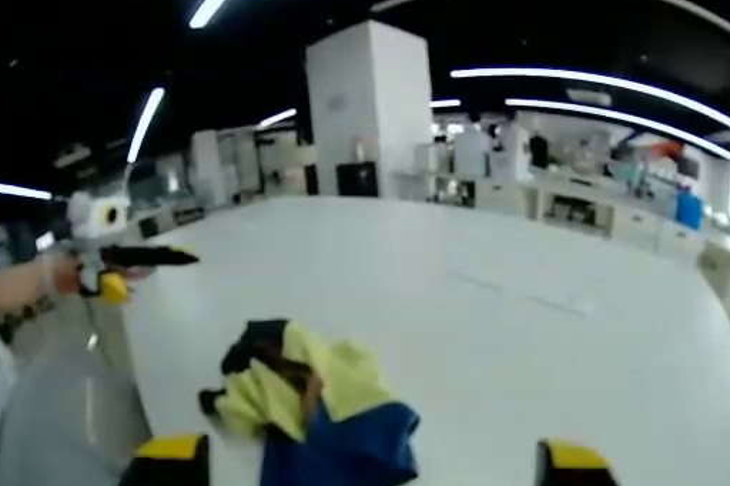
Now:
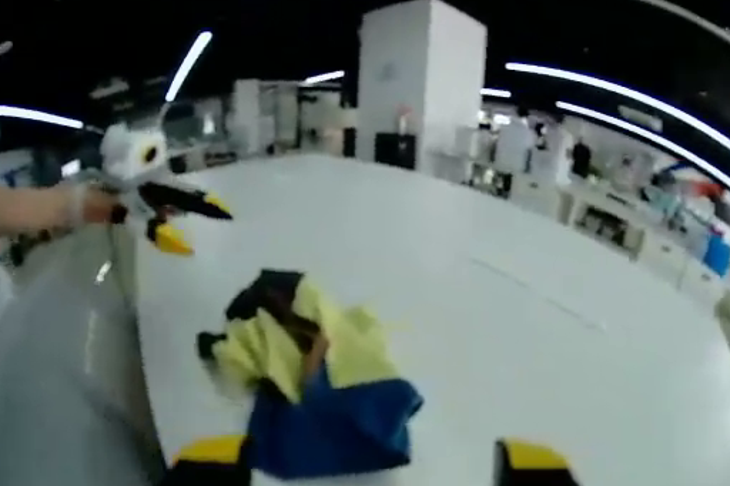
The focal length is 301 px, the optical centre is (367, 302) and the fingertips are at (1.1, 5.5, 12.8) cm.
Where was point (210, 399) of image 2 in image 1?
[220, 452]
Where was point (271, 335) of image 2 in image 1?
[267, 382]
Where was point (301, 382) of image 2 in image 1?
[303, 421]
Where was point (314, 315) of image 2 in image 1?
[304, 357]
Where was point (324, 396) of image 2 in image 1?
[326, 431]
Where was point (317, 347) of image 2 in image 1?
[311, 386]
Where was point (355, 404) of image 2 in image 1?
[357, 432]
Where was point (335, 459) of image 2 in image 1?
out of view
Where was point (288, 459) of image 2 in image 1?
out of view
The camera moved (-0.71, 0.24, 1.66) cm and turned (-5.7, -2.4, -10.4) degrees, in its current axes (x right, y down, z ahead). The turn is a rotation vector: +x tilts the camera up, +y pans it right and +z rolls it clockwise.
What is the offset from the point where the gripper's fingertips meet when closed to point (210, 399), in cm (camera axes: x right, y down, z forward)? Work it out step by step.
Match in image 1: (220, 452)
Lens distortion: too large to triangulate
Depth by eye ≈ 26.1 cm
Right of the camera ≈ -15.8 cm
Down from the camera ≈ 9.8 cm
Offset = (right, down, depth) - fingertips = (-15.8, 9.8, 26.1) - (1.1, 5.5, 12.8) = (-16.9, 4.3, 13.3) cm
Would the fingertips close on that exact spot? no
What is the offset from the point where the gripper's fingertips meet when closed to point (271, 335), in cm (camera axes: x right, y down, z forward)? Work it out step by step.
Match in image 1: (267, 382)
Lens distortion: small
Without the rotation = (267, 382) rotated by (5.7, 2.4, 10.4) degrees = (273, 333)
Parallax in x = 273 - 271 = 2 px, too small to triangulate
Depth by eye ≈ 28.7 cm
Right of the camera ≈ -9.5 cm
Down from the camera ≈ 3.3 cm
Offset = (right, down, depth) - fingertips = (-9.5, 3.3, 28.7) - (1.1, 5.5, 12.8) = (-10.6, -2.2, 15.9) cm
Would the fingertips close on that exact spot? no
